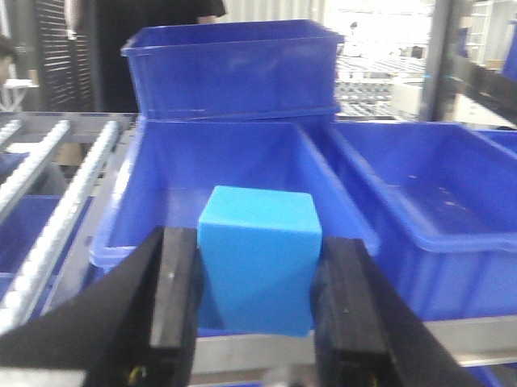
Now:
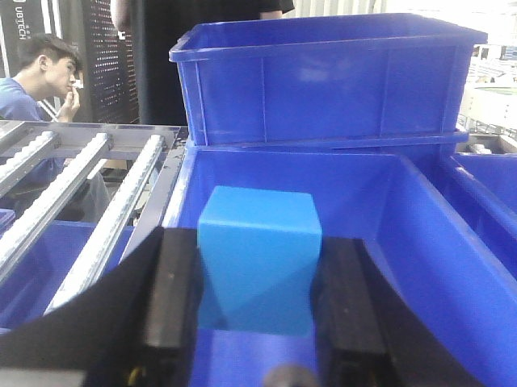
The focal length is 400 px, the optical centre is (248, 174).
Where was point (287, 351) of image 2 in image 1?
hidden
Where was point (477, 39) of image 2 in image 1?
[339, 40]
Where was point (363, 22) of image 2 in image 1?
[274, 27]
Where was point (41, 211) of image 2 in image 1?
[22, 178]
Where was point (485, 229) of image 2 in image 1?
[344, 165]
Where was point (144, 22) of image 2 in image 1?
[97, 25]
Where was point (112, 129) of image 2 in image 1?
[74, 116]
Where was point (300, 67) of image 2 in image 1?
[224, 60]
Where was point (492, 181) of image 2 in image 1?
[360, 140]
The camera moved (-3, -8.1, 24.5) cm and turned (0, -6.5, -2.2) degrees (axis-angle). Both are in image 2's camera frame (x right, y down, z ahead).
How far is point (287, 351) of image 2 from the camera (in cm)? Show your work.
Same point in image 1: hidden, so can't triangulate
Estimated depth ≈ 50.3 cm
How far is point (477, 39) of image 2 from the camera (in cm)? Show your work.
Same point in image 1: (339, 40)
Lens distortion: small
Corrected for the turn = (339, 40) rotated by (0, 6.5, 2.2) degrees = (394, 40)
Disparity in x = 394 − 477 = -83 px
Pixels from centre = 394 − 248 = 146 px
Depth = (focal length × move right − pixels from centre × move ahead) / disparity = (400 × (-3) − 146 × 24.5) / (-83) = (-1200 − 3577) / (-83) = -4777 / (-83) = 57.6 cm
